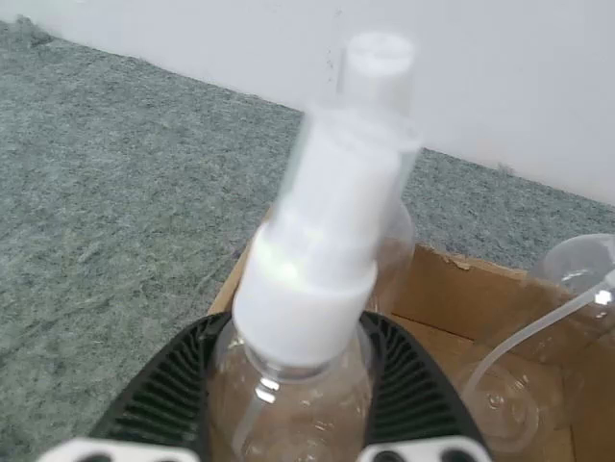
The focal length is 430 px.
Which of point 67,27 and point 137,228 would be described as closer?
point 137,228

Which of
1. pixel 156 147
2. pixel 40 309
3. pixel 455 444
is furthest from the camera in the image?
pixel 156 147

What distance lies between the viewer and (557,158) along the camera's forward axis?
1.207 ft

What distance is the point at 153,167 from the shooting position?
0.317m

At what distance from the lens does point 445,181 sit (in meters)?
0.369

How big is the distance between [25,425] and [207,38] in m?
0.334

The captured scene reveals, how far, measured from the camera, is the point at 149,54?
1.390 feet

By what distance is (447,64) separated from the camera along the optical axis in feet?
1.141

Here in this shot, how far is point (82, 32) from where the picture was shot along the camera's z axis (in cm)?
42.2

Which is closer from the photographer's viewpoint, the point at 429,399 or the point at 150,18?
the point at 429,399

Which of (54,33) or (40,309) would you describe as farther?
(54,33)

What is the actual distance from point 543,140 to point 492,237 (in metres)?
0.102

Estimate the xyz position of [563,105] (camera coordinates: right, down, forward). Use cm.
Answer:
(19.3, -9.9, 34.0)

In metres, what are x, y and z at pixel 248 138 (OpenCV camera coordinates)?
(-0.055, -0.076, 0.351)

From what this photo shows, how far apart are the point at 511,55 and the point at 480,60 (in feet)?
0.071

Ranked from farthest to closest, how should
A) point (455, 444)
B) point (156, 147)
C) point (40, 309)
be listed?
point (156, 147) > point (40, 309) > point (455, 444)

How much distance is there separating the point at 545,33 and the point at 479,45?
0.044m

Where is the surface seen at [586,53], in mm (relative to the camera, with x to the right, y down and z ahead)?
(195, -129, 313)

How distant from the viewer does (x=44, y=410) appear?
197mm

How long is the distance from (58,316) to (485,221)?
0.977ft

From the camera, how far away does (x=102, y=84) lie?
0.378 meters

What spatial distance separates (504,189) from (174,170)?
0.268 metres

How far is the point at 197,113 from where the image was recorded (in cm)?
36.6
